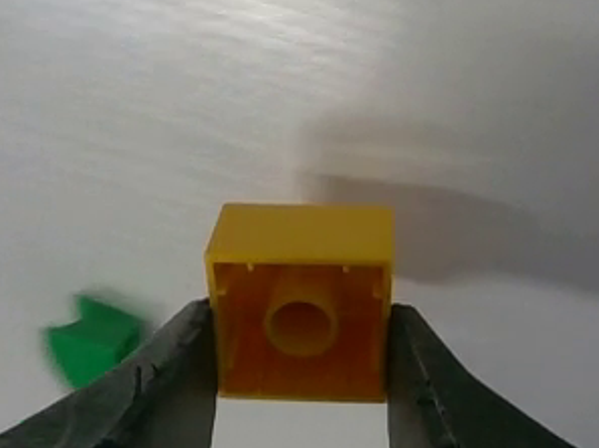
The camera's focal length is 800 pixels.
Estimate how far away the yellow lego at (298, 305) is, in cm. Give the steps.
True size ~ 3.5 cm
Opposite edges: (297, 397), (300, 206)
Size in pixels = sqrt((300 - 297)**2 + (397 - 206)**2) = 191 px
Depth = focal length * true size / size in pixels = 800 * 3.5 / 191 = 14.7 cm
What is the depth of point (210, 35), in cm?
15.4
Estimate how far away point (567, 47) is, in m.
0.14
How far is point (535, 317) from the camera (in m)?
0.17
